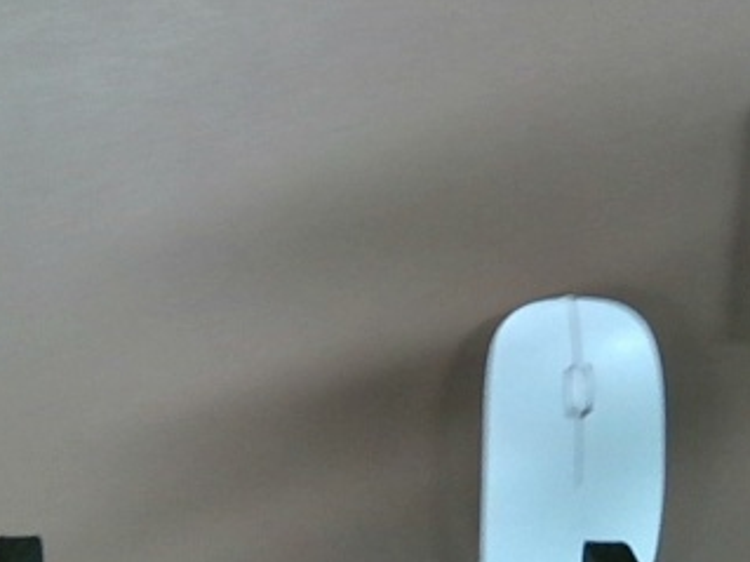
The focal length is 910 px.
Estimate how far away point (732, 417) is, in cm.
31.0
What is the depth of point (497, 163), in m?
0.292
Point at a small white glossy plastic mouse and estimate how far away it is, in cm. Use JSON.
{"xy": [572, 457], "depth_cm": 28.8}
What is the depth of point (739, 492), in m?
0.314
